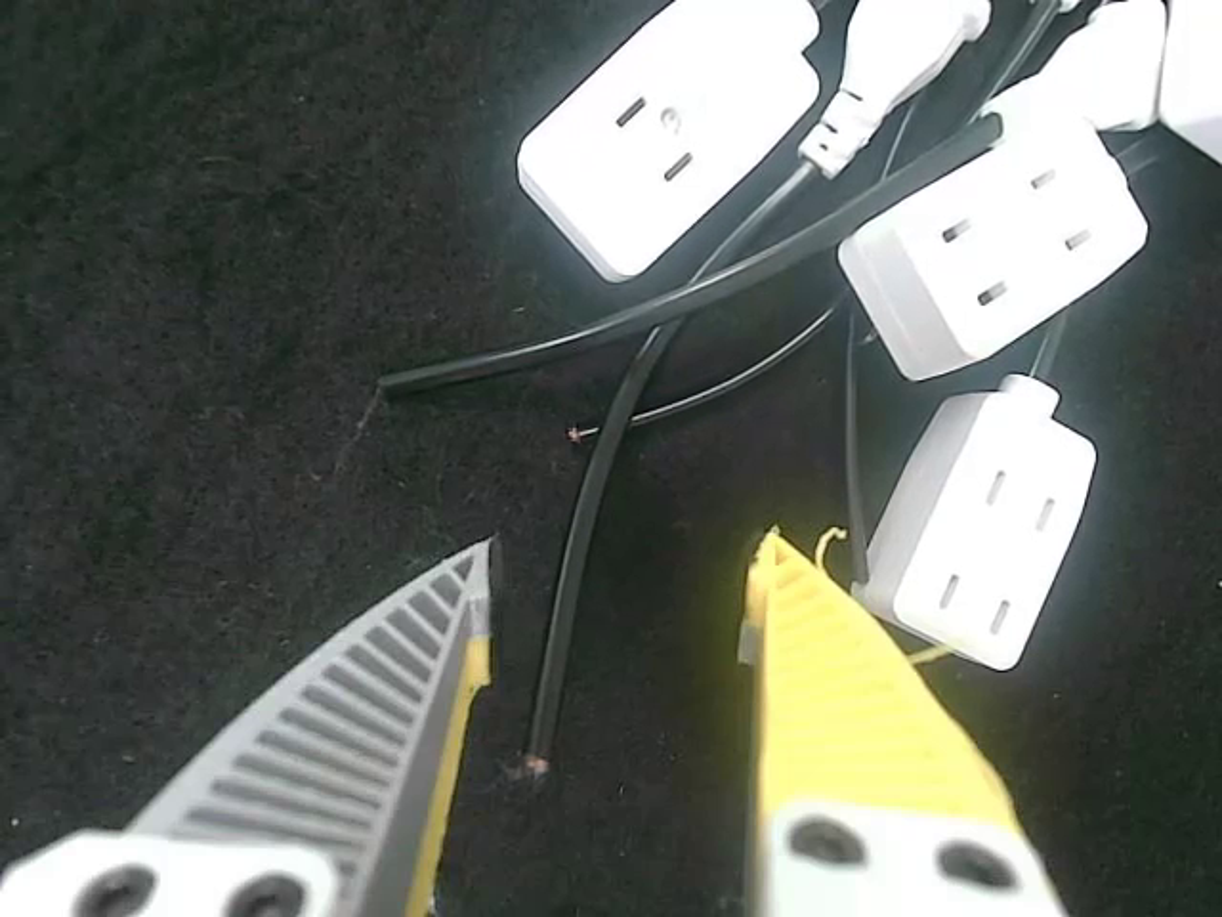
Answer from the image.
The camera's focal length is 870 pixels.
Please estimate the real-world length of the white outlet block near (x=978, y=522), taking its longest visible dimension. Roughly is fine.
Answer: 0.05 m
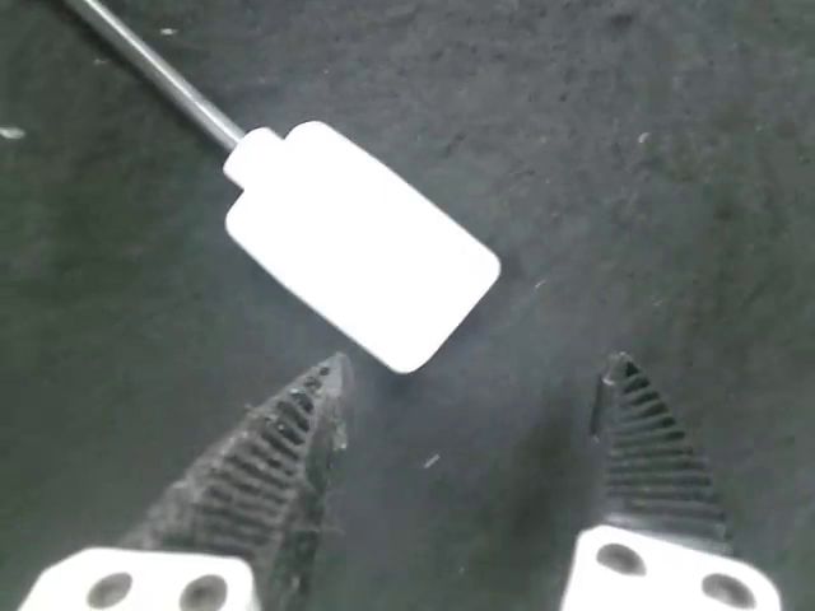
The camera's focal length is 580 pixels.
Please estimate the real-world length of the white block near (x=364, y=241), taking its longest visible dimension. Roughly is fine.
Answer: 0.06 m
